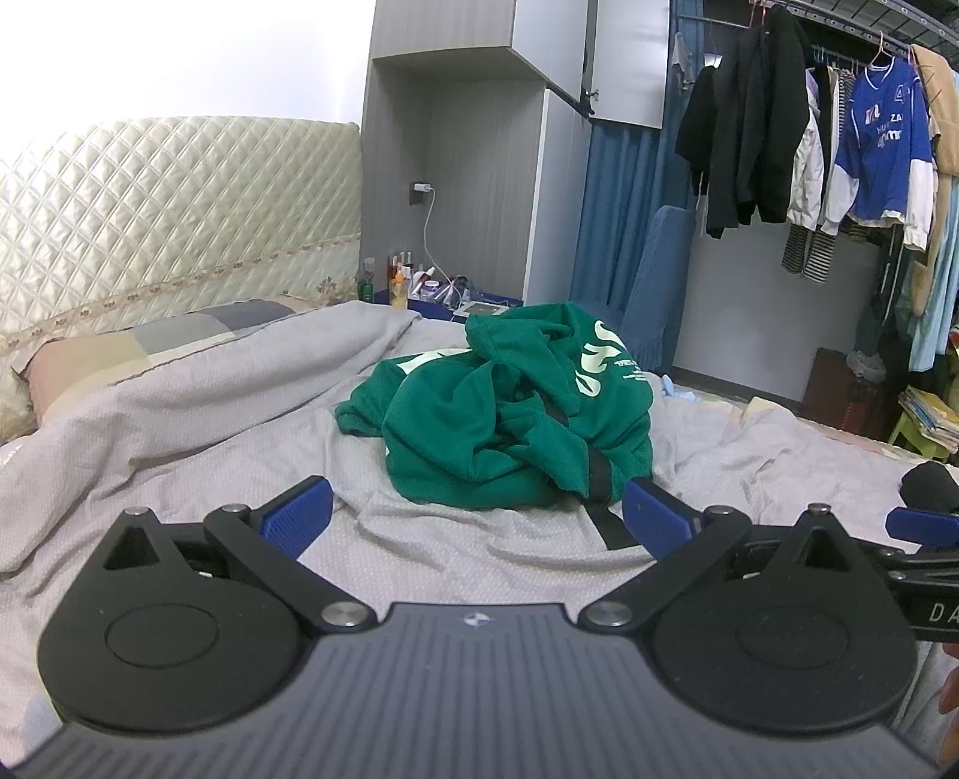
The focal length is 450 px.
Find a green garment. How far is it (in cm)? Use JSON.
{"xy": [510, 419], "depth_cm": 57.9}
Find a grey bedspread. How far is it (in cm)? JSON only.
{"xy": [179, 432], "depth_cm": 51.9}
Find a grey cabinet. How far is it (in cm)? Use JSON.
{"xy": [479, 150], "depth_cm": 153.1}
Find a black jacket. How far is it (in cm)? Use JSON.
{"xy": [744, 125], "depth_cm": 109.9}
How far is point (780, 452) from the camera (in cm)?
61.9
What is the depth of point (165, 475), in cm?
47.2
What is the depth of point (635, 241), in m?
2.167
